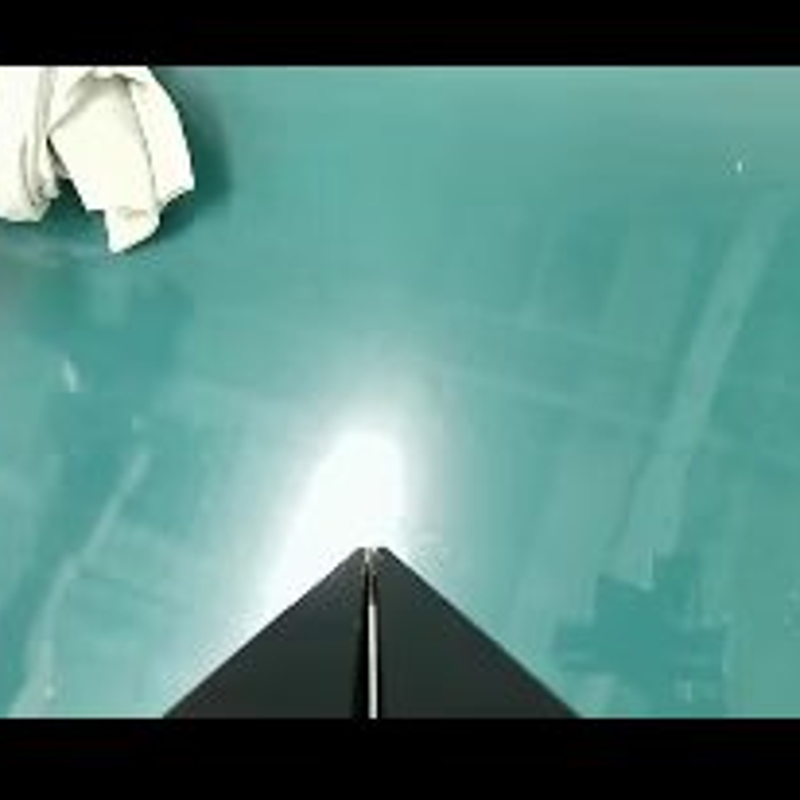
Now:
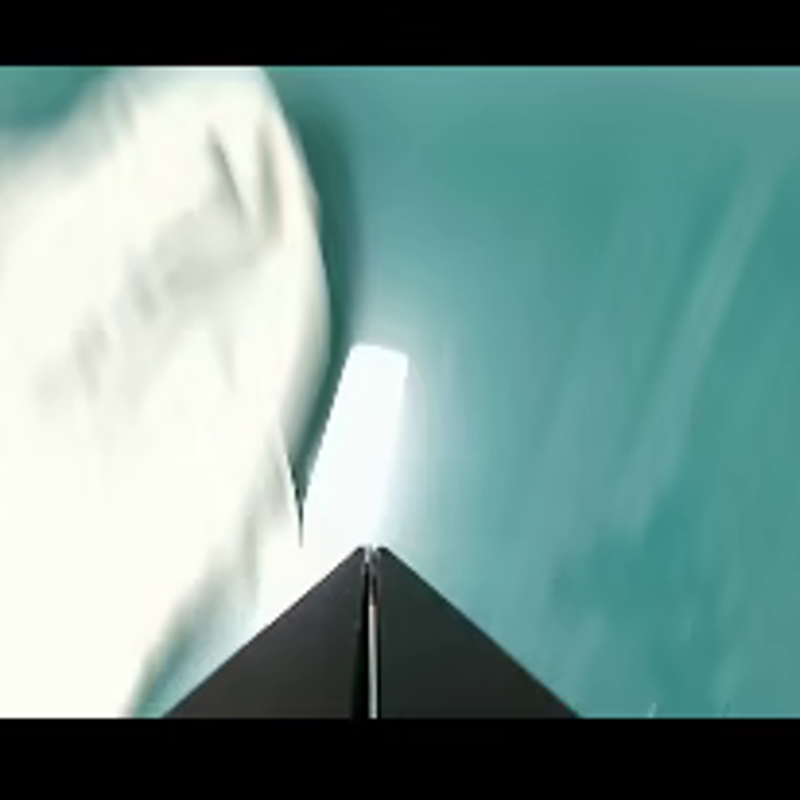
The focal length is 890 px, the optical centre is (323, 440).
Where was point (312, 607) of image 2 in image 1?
on the gripper
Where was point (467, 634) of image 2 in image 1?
on the gripper
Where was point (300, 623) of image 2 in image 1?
on the gripper
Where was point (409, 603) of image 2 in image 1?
on the gripper
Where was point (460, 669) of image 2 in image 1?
on the gripper
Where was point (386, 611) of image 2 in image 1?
on the gripper
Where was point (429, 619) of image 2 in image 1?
on the gripper
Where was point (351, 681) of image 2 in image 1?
on the gripper
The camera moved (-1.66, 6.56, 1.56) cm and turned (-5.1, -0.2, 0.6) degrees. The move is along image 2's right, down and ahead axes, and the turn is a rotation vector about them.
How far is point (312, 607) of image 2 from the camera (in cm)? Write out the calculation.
In image 1: it moves with the camera, so can't triangulate
Depth by eye ≈ 13.6 cm
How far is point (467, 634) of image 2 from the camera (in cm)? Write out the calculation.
In image 1: it moves with the camera, so can't triangulate
Depth by eye ≈ 12.9 cm
